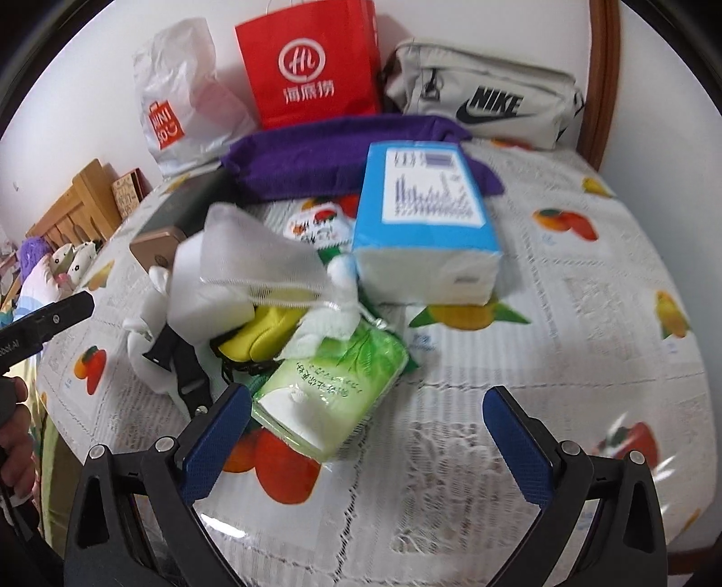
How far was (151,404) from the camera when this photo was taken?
0.162m

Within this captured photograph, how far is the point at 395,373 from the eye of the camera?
13.7 centimetres

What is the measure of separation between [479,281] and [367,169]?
0.127 meters

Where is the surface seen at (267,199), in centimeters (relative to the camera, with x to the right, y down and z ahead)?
(-11.7, -12.6, 29.5)

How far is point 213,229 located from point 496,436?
0.653 ft

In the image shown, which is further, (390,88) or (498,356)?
(390,88)

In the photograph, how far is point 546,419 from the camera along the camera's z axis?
133 millimetres

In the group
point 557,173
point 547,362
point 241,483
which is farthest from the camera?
point 557,173

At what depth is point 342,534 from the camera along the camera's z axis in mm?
110

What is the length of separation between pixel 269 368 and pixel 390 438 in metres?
0.081

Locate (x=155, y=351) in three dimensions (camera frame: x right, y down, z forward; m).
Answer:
(-0.165, 0.034, 0.169)

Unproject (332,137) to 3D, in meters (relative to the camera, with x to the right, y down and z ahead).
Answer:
(-0.058, -0.283, 0.401)

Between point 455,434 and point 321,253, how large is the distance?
0.172 m

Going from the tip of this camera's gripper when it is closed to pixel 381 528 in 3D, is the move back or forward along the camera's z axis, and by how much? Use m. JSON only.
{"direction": "back", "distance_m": 0.018}

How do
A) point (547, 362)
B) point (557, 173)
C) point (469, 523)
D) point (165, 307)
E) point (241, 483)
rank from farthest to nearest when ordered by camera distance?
point (557, 173) > point (165, 307) > point (547, 362) > point (241, 483) > point (469, 523)

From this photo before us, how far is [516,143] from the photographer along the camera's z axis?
37.7 centimetres

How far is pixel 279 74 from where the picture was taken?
344mm

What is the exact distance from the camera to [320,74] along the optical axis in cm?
34.4

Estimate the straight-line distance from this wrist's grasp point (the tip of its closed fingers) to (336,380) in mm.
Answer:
16

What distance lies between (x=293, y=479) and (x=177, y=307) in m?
0.120

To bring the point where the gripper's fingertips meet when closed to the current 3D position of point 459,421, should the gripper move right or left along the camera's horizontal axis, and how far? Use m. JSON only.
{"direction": "right", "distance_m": 0.051}

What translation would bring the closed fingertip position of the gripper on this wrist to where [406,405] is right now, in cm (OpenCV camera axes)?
(2.2, 2.0, 2.4)

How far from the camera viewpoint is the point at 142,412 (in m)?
0.158

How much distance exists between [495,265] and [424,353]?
0.230 ft

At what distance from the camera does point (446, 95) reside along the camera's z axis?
339mm

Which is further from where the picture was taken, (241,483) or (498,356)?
(498,356)

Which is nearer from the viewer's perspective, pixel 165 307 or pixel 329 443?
pixel 329 443
